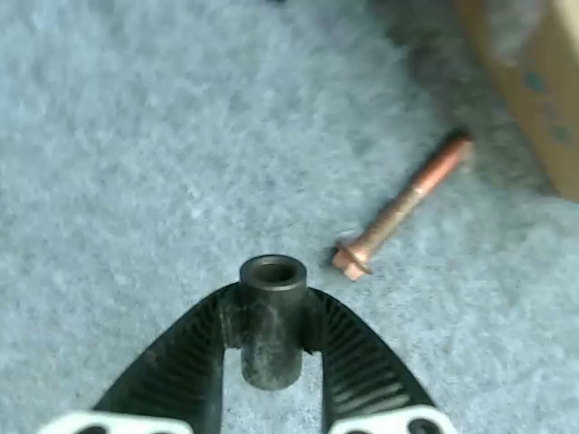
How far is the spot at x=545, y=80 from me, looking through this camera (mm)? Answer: 135 millimeters
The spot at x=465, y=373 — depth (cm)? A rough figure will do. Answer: 20 centimeters
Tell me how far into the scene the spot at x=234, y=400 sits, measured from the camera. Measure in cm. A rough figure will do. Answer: 19 centimeters
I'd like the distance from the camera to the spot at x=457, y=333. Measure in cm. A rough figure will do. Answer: 19 centimeters
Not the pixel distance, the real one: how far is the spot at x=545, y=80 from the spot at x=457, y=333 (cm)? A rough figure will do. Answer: 12 centimeters
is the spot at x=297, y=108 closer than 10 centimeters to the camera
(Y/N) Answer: N
